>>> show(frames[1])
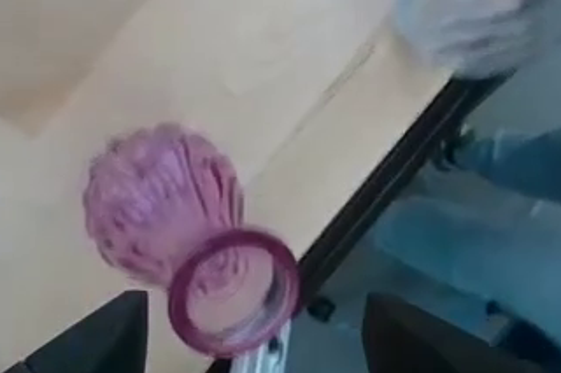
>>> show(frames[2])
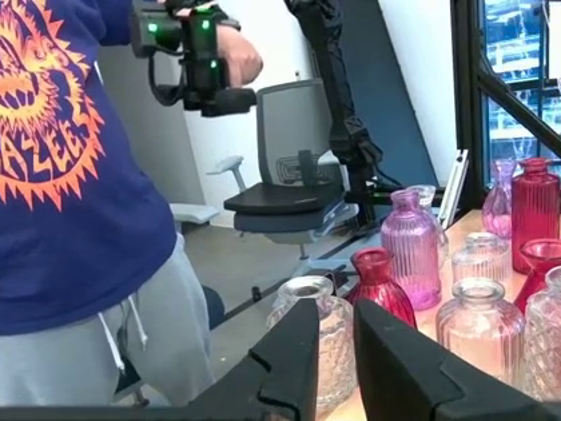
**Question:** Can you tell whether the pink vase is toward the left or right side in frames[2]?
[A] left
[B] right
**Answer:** B

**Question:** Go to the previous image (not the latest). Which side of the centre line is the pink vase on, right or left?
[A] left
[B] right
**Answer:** A

